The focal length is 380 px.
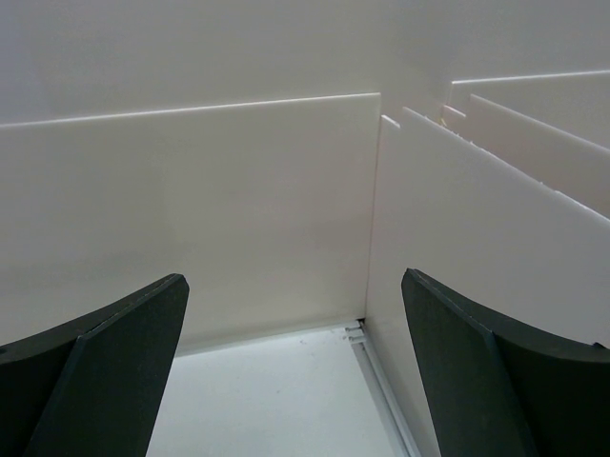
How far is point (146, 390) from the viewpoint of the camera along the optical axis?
0.113 metres

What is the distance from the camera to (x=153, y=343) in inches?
4.68

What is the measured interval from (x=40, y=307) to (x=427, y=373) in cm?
84.7

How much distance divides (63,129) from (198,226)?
0.266 m

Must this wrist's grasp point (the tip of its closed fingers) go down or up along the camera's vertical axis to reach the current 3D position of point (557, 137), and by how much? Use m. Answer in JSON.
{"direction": "up", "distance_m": 0.137}

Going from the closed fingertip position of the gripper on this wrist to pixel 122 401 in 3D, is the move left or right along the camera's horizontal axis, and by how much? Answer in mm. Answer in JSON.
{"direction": "left", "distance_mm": 44}

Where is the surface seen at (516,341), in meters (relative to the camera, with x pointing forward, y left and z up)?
(0.076, -0.042, -0.022)

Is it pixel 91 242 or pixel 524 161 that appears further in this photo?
pixel 91 242

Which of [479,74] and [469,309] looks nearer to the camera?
[469,309]

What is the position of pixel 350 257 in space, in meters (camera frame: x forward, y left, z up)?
(0.836, -0.096, -0.058)

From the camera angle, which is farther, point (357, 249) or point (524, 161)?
point (357, 249)

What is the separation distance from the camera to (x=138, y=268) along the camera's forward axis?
0.737 meters

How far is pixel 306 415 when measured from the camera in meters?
0.730

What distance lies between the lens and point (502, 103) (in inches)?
27.54

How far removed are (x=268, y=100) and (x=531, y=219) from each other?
1.433 ft

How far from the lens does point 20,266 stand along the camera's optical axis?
687 mm

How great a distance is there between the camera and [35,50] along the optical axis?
0.522 m

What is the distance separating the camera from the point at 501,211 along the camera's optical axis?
40.8 cm

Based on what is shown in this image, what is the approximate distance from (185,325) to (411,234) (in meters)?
0.533

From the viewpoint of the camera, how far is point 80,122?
0.575 metres

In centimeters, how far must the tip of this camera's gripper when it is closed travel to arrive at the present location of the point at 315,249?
65.6

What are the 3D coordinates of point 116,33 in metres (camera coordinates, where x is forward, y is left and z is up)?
(0.531, 0.271, 0.282)

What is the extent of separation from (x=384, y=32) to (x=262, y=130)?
256 millimetres

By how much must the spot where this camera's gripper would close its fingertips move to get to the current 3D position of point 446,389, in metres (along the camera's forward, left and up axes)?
(-0.044, -0.045, -0.026)

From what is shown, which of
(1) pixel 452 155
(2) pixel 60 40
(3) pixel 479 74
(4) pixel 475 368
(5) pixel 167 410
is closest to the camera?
(4) pixel 475 368

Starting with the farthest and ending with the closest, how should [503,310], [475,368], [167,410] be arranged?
[167,410], [503,310], [475,368]

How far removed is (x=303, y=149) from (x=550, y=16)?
0.492m
